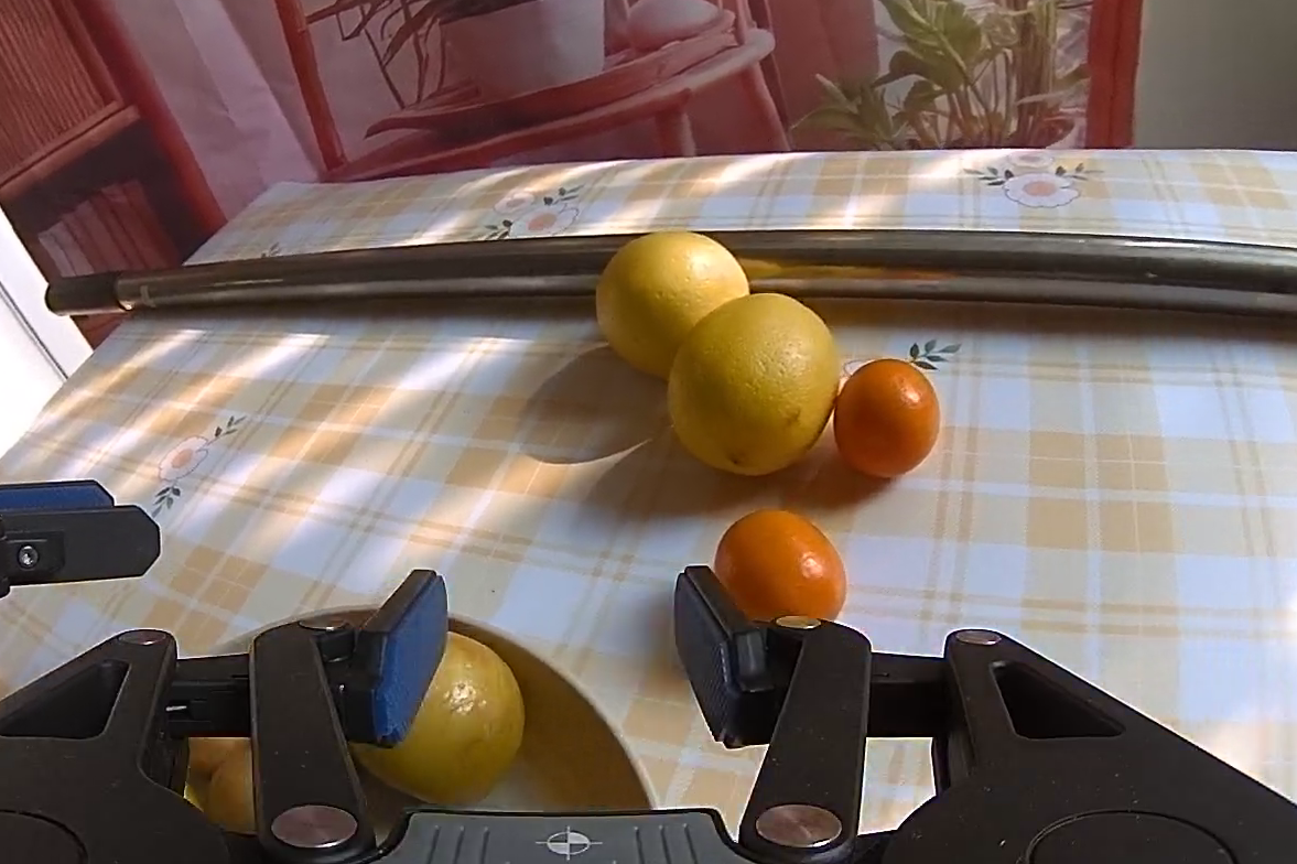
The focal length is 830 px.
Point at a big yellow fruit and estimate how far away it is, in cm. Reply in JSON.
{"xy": [758, 370], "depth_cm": 23.9}
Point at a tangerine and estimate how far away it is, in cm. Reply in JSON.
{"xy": [776, 564], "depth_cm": 20.6}
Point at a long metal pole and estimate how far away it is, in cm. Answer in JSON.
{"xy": [960, 266], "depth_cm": 28.3}
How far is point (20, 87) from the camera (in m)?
0.571
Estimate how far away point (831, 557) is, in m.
0.207
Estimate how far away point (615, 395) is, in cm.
32.0
